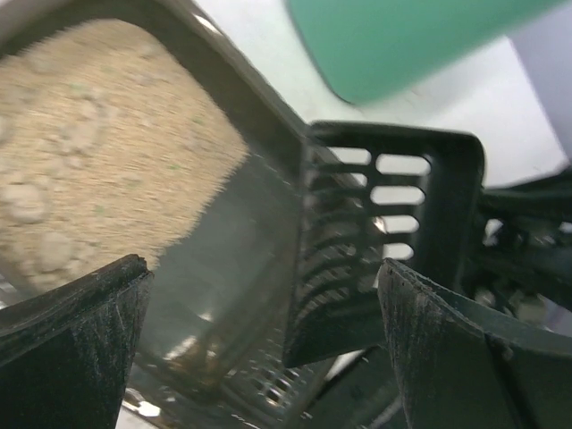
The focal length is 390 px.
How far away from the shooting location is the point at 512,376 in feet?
0.206

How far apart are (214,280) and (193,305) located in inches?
1.16

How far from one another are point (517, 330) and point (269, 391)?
0.247 m

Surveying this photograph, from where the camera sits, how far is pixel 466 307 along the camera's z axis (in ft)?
0.309

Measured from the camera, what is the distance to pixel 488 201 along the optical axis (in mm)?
211

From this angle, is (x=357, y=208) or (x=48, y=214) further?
(x=48, y=214)

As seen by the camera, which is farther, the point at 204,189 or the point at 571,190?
the point at 204,189

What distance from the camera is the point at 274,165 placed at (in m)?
0.397

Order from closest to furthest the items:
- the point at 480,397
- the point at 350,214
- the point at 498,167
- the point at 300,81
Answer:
the point at 480,397 < the point at 350,214 < the point at 300,81 < the point at 498,167

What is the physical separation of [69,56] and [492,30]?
13.59 inches

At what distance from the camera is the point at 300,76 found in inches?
17.41

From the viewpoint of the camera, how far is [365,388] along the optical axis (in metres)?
0.416

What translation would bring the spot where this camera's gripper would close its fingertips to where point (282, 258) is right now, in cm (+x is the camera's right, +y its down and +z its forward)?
(0.6, 2.6, 24.2)

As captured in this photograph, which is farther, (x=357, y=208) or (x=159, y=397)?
(x=159, y=397)

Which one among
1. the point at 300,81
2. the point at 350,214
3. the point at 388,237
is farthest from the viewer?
the point at 300,81

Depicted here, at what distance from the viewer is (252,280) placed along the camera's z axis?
1.221ft

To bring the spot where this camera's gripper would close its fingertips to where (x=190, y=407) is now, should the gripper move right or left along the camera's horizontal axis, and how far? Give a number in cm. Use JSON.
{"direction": "left", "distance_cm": 5.6}

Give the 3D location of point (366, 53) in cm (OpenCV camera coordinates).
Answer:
(8.1, -16.2, 39.3)

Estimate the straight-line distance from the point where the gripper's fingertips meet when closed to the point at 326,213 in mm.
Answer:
37

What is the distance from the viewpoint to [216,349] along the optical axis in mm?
347

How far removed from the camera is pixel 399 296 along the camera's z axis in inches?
4.80

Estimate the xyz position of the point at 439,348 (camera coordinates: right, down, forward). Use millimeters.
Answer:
(36, 32, 92)

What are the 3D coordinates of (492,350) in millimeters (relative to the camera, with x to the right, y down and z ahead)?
(37, 24, 69)

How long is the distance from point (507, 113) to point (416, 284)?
2.026 ft

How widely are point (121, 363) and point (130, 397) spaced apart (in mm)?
159

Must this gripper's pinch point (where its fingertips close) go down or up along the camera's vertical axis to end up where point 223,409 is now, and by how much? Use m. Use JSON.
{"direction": "down", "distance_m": 0.119}

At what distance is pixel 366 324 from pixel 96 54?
0.298 m
